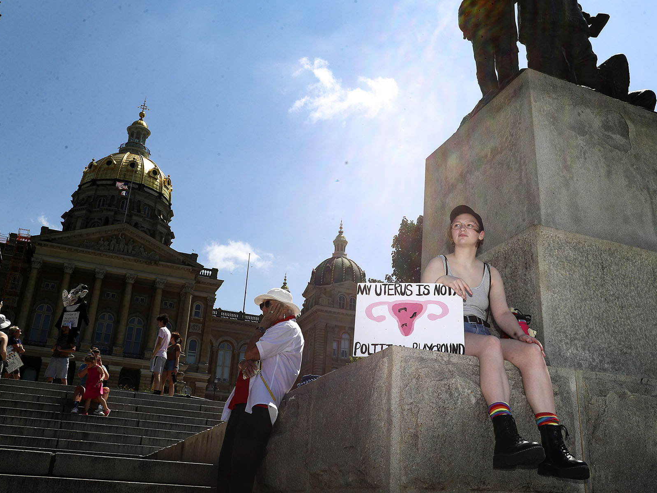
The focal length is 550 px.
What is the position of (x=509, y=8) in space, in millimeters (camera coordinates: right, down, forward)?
(1463, -1919, 4407)

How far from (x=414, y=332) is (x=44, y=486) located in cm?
280

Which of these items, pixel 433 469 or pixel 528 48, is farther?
pixel 528 48

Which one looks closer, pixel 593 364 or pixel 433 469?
pixel 433 469

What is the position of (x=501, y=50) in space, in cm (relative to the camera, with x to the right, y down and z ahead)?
(139, -157, 439)

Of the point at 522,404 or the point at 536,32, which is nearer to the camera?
the point at 522,404

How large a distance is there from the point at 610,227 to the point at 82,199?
63351 mm

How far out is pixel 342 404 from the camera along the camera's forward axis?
2616 millimetres

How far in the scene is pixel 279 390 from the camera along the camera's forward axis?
11.6 ft

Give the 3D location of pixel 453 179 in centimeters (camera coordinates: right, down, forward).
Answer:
(96, -52, 422)

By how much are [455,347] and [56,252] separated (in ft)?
155

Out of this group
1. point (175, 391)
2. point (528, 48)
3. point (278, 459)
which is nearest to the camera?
point (278, 459)

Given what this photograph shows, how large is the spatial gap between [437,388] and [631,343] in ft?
4.76

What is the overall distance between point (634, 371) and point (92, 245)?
47.5 meters

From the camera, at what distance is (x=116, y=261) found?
1810 inches

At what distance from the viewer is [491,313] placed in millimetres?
3317

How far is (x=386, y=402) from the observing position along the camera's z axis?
7.29ft

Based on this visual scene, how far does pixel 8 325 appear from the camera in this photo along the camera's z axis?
708 centimetres

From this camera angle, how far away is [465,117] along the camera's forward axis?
4370 millimetres

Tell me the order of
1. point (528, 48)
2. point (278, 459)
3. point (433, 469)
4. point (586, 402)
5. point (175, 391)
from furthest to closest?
1. point (175, 391)
2. point (528, 48)
3. point (278, 459)
4. point (586, 402)
5. point (433, 469)

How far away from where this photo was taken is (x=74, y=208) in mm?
59271

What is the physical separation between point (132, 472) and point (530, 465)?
3.31 meters

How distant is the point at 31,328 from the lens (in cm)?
4318
